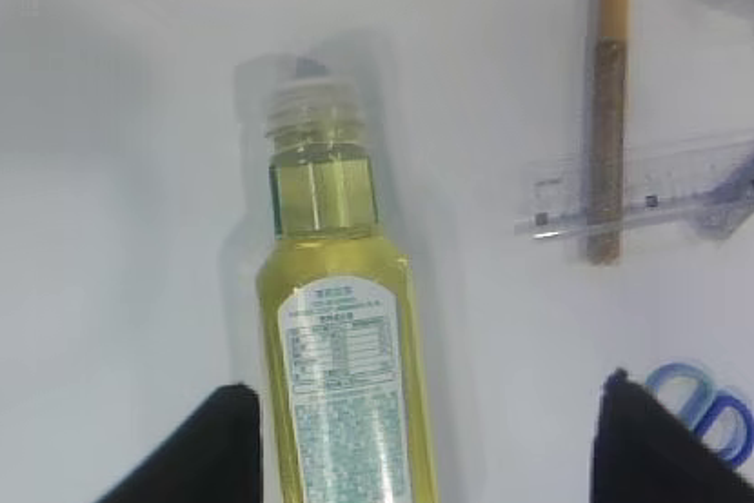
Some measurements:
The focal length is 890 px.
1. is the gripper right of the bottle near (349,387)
Yes
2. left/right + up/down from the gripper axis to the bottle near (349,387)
Left by 27 mm, then down by 104 mm
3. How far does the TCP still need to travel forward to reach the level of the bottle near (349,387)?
178 mm
